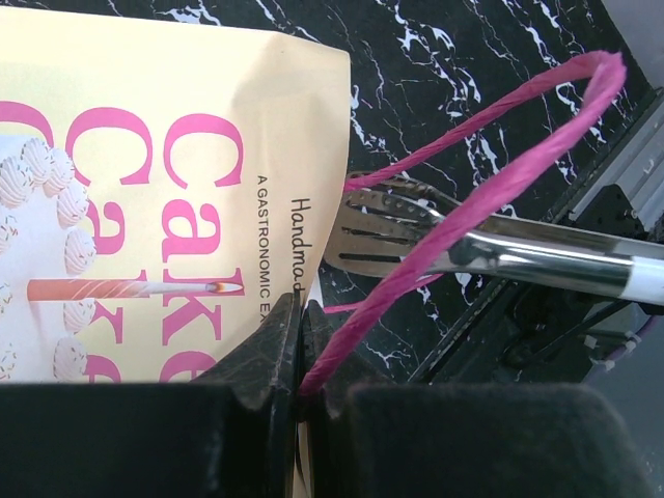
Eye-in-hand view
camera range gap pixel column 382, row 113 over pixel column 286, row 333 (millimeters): 265
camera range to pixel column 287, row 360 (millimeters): 91
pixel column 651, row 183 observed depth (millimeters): 518
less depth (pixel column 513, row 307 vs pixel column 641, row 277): pixel column 641, row 277
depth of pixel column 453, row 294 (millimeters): 392
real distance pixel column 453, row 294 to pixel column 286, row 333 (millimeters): 307
